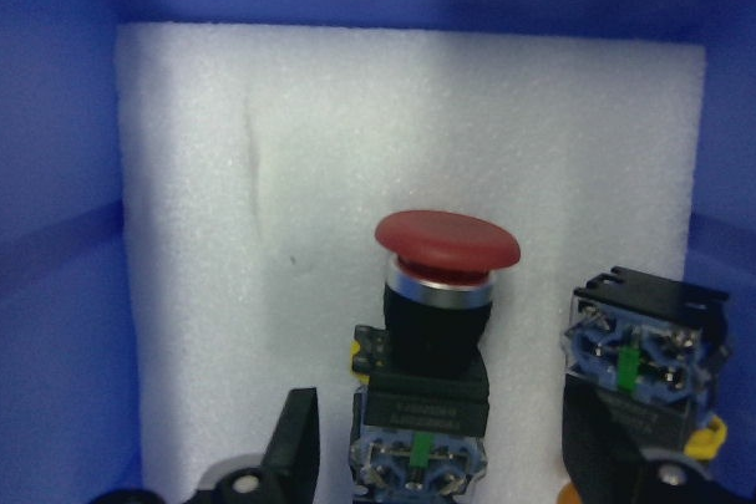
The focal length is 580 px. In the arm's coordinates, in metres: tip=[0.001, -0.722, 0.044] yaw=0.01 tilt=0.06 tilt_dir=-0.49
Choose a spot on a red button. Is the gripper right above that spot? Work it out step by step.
Red button: pixel (446, 279)
Going straight down, the gripper lands at: (438, 414)
Error right in the picture ≈ 0.002 m
Error up in the picture ≈ 0.041 m
Picture right, in the arm's axes = (cos(yaw), sin(yaw)) = (cos(0.01), sin(0.01)) = (1.000, 0.010)
Picture up, in the arm's axes = (-sin(yaw), cos(yaw)) = (-0.010, 1.000)
Move = error right × picture right + error up × picture up = 0.002 × (1.000, 0.010) + 0.041 × (-0.010, 1.000) = (0.002, 0.041) m
New position = tip + move = (0.001, -0.722) + (0.002, 0.041) = (0.003, -0.681) m
Distance to move = √(0.002² + 0.041²) = 0.041 m
Lined up (within 0.02 m)? 0.041 ≥ 0.02, so no
